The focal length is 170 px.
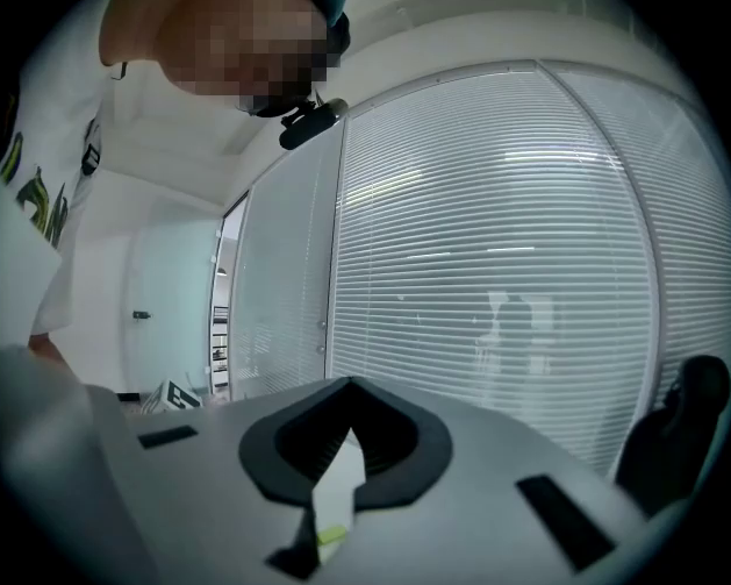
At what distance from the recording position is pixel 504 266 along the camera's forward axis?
38.7cm

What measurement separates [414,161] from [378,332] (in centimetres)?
62.2

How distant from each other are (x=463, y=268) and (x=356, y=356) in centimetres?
43.8

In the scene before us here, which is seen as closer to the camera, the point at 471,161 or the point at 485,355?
the point at 485,355

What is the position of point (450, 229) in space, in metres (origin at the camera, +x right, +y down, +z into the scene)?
(0.248, -0.182, 0.469)

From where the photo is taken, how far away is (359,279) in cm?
61.1

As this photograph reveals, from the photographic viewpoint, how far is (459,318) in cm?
43.7

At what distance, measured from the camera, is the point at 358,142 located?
694 mm

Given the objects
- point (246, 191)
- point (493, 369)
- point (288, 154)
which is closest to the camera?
point (493, 369)

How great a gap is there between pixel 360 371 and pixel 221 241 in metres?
2.496

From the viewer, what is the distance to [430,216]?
19.74 inches

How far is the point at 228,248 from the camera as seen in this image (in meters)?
1.997

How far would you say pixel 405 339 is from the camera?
0.507 m

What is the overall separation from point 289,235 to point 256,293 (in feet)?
1.503

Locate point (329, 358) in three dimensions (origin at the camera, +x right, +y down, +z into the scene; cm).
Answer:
(-13.7, 25.4, 64.0)

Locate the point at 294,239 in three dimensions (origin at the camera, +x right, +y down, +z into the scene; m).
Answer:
(-0.365, -0.276, 0.845)

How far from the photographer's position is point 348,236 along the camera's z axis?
2.162 feet

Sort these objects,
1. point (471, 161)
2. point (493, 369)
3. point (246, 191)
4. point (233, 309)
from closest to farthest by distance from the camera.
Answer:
point (493, 369) → point (471, 161) → point (233, 309) → point (246, 191)

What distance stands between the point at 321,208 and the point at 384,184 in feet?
1.057

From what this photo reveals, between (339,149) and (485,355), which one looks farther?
(339,149)

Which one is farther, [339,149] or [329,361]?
[339,149]

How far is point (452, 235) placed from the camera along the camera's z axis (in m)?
0.464

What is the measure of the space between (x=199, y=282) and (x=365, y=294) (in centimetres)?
236.5
